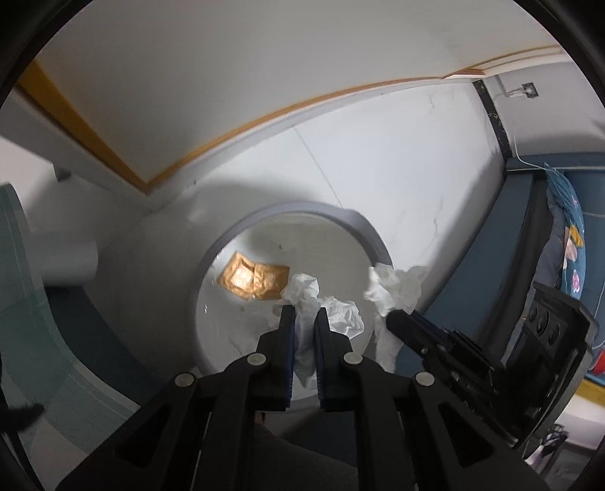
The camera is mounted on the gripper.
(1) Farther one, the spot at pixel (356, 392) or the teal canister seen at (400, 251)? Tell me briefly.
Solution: I don't see any teal canister in this image.
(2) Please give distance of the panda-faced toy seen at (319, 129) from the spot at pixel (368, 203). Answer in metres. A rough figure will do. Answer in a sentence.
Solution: This image doesn't seem to have a panda-faced toy in it.
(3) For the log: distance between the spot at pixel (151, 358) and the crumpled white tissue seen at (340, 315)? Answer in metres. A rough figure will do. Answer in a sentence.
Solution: The distance from the spot at pixel (151, 358) to the crumpled white tissue seen at (340, 315) is 0.30 m.
